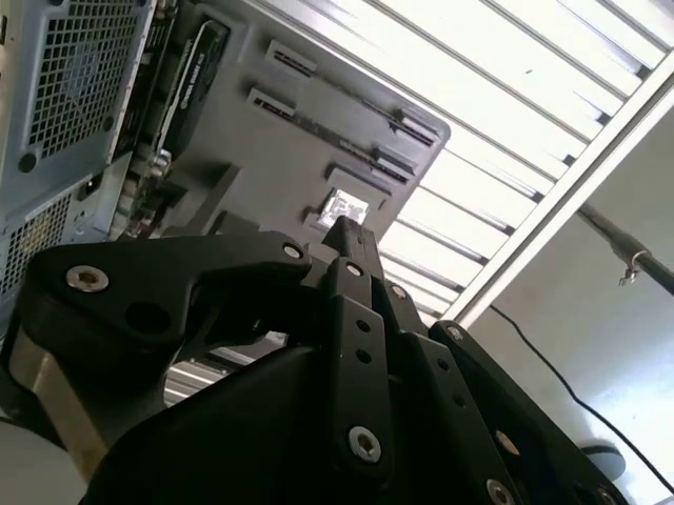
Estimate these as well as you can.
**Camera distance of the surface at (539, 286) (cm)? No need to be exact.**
About 117 centimeters.

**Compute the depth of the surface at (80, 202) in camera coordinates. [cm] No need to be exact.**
About 33 centimeters from the camera.

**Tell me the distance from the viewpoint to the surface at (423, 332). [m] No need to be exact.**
0.11 meters, roughly.

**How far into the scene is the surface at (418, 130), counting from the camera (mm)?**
332 millimeters.

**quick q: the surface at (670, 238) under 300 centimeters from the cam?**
Yes.

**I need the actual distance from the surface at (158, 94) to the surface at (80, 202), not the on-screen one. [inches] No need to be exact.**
Close to 4 inches.

